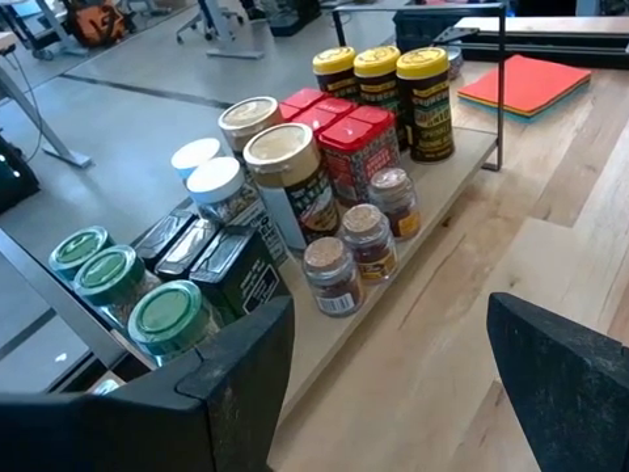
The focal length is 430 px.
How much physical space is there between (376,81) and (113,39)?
5674 millimetres

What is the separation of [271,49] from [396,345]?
3672 millimetres

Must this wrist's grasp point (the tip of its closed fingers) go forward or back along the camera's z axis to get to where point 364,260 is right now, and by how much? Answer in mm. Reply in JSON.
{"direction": "forward", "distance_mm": 224}

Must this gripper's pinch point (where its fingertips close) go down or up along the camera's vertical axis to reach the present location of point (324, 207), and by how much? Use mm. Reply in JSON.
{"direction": "up", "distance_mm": 44}

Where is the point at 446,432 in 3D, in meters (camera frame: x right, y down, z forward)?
(0.095, 0.141, 0.297)

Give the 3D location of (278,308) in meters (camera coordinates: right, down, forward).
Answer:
(-0.008, 0.016, 0.095)

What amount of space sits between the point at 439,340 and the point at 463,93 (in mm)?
406

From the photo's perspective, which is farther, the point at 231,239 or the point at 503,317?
the point at 231,239

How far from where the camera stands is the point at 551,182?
441mm

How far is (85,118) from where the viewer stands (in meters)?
3.581

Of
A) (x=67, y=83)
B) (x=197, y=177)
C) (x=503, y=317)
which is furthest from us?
(x=67, y=83)

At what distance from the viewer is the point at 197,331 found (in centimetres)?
24.6

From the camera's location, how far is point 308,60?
3194mm

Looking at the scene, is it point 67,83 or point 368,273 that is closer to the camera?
point 368,273

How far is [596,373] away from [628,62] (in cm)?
67.1

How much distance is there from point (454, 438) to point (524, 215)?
0.238m

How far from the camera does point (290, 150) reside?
328 millimetres

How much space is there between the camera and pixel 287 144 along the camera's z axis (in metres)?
0.336

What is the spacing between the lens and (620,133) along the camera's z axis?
0.466 meters

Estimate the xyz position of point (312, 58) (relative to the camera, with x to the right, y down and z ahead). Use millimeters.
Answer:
(-10, -1342, 3222)

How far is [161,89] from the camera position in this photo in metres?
3.588

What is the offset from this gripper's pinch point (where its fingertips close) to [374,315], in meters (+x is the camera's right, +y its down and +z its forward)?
(0.036, 0.053, 0.279)

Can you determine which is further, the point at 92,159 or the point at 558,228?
the point at 92,159

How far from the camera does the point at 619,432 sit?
0.188ft

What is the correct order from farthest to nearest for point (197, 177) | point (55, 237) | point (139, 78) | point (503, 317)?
point (139, 78), point (55, 237), point (197, 177), point (503, 317)

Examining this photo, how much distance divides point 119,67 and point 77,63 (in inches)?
34.15

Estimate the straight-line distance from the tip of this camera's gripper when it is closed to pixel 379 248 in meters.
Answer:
0.224
